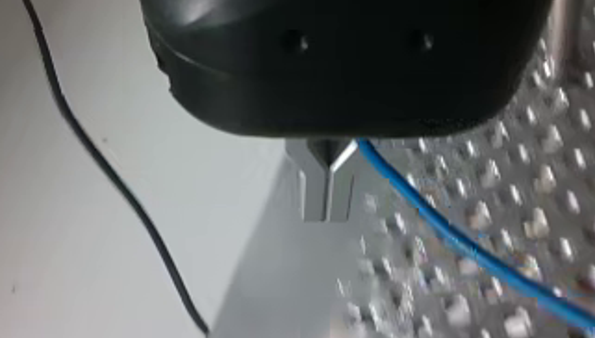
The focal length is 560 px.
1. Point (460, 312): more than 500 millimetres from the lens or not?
no
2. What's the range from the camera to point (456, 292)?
207 millimetres
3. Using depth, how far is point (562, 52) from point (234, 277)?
165 millimetres
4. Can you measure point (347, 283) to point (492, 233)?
58 millimetres
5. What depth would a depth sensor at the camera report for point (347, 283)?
222 millimetres
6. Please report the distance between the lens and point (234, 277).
240 millimetres
